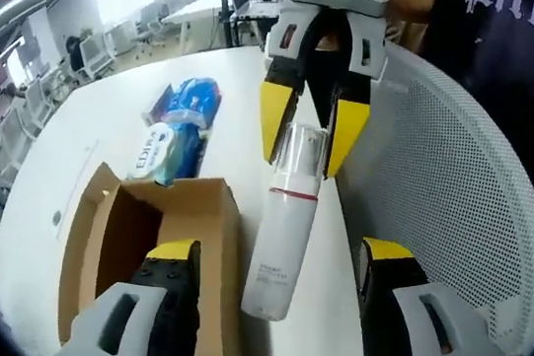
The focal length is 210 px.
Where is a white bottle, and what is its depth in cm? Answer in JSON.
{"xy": [282, 249], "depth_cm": 9.8}
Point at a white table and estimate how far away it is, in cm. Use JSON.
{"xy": [100, 121], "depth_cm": 45.9}
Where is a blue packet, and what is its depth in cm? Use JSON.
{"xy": [184, 117], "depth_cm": 35.4}
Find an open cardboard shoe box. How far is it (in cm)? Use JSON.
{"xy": [149, 240], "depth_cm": 24.6}
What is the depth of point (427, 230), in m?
0.17
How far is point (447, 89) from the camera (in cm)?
16.7
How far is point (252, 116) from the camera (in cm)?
42.8
